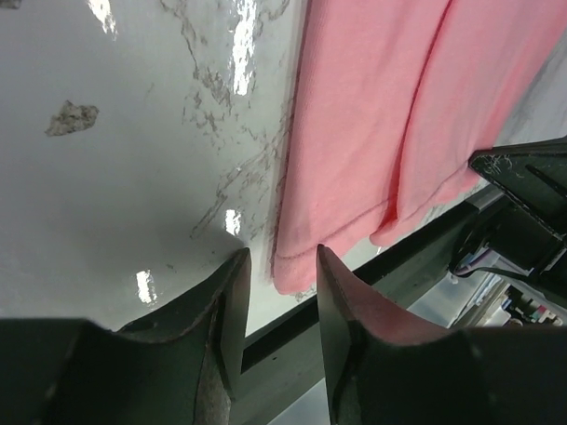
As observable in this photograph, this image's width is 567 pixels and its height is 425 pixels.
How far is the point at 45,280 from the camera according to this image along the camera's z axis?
0.097 m

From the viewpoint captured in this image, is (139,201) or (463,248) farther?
(463,248)

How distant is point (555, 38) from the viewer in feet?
0.806

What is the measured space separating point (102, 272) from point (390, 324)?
0.271 ft

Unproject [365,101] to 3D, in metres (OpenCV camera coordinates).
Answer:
(0.032, -0.043, 0.140)

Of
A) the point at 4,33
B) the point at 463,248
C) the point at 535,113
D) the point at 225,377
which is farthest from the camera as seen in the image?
the point at 463,248

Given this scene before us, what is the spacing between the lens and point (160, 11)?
7.8 cm

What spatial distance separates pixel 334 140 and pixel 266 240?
1.98 inches

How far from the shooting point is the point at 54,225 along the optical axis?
90mm

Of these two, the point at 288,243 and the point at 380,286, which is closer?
the point at 288,243

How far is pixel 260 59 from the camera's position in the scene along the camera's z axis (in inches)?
4.00

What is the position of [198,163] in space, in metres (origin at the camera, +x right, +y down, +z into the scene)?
(-0.025, -0.015, 0.108)

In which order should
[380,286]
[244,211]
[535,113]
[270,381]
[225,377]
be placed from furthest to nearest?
[535,113] → [380,286] → [270,381] → [244,211] → [225,377]

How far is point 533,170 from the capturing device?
0.246 m

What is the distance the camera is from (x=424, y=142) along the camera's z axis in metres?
0.194

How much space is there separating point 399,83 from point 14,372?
6.07 inches

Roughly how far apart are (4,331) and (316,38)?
0.337 ft

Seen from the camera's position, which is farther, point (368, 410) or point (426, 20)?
point (426, 20)

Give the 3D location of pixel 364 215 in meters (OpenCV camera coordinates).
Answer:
(0.043, 0.001, 0.196)

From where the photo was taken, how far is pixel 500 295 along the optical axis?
1.321 metres

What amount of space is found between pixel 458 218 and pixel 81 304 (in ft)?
1.120

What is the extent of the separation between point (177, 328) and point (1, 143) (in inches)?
2.02

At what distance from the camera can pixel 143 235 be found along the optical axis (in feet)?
0.361
